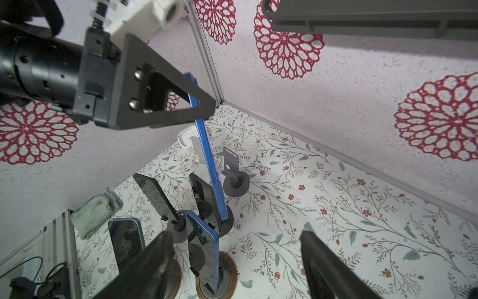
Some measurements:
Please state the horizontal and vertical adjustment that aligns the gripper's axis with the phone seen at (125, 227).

left by 212 millimeters, down by 180 millimeters

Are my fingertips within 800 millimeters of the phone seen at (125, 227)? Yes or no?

yes

